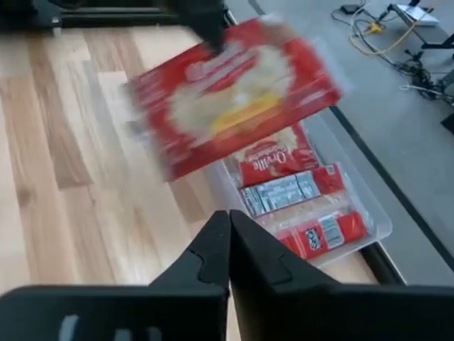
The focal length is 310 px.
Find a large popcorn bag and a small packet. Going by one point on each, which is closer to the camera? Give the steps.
Large popcorn bag: at (216, 100), depth ≈ 27.4 cm
Small packet: at (279, 156), depth ≈ 41.4 cm
Comparison: 27.4 < 41.4
Closer to the camera: large popcorn bag
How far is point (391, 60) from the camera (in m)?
2.68
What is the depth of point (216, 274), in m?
0.06
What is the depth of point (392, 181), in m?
1.86
